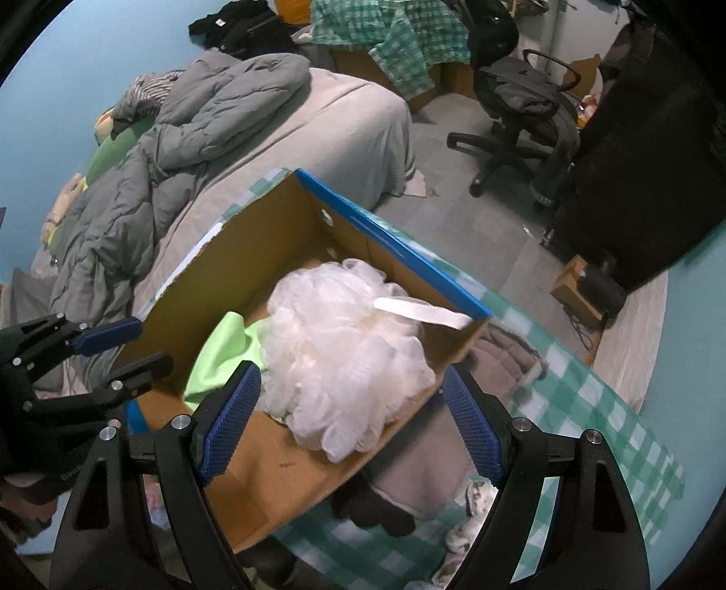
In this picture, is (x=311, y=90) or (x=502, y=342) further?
(x=311, y=90)

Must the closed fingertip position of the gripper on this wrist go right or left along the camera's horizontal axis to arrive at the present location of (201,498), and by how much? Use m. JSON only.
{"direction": "left", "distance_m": 0.036}

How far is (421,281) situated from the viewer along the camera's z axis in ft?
0.73

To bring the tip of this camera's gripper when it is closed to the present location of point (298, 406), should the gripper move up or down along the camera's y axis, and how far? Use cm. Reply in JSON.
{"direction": "down", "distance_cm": 4.2}

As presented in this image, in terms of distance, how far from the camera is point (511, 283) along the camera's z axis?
0.99 meters

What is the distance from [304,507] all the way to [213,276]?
0.23 metres

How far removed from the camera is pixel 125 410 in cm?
10.3

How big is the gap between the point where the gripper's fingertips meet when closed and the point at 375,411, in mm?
66

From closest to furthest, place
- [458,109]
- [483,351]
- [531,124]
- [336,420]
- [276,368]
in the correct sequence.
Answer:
[336,420], [276,368], [483,351], [531,124], [458,109]

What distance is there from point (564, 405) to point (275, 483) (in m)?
0.34

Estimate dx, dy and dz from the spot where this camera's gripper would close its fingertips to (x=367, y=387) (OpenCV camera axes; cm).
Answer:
(1.0, 2.7, 5.4)

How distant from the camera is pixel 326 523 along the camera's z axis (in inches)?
9.04

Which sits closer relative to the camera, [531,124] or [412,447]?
[412,447]

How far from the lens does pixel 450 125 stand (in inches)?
52.80

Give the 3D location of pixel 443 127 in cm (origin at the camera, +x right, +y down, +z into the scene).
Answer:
(53.4, -95.3, 134.1)

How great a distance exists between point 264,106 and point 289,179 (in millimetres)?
716

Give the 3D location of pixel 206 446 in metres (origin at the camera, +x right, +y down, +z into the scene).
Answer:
(-0.042, 0.044, 0.065)

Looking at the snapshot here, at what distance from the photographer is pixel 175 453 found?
0.187 ft

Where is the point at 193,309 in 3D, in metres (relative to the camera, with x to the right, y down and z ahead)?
(-0.171, 0.017, 0.271)

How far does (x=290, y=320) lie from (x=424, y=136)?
150.2 cm

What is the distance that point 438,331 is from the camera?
0.27 m

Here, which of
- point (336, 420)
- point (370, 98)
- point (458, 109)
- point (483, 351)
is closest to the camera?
point (336, 420)

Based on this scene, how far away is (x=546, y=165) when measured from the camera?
819mm

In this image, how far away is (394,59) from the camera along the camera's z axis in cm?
97.9

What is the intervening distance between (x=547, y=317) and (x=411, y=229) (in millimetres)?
681

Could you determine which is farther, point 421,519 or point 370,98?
point 370,98

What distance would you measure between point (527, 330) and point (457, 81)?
1.89 metres
